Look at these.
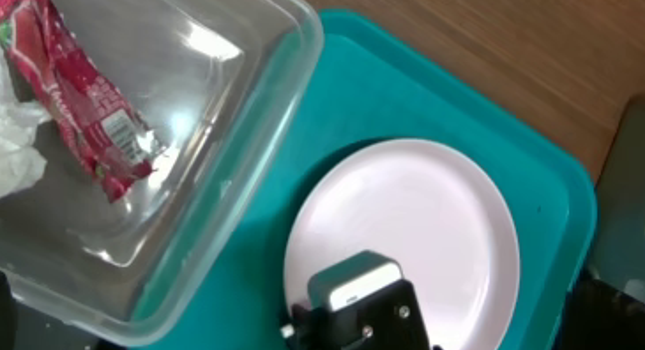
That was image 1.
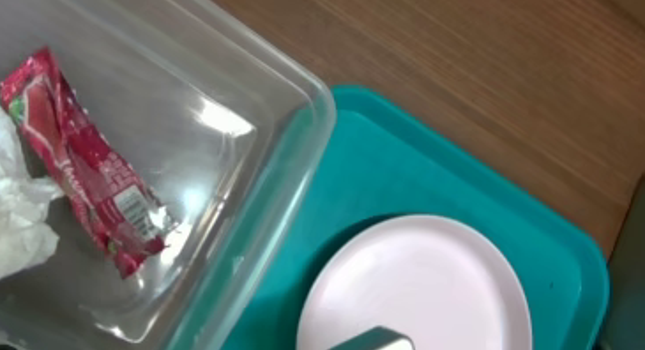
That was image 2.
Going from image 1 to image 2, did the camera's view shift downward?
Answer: No
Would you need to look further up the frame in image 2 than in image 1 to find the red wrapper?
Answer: No
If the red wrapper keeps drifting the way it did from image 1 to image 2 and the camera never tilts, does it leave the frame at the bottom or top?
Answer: Bottom
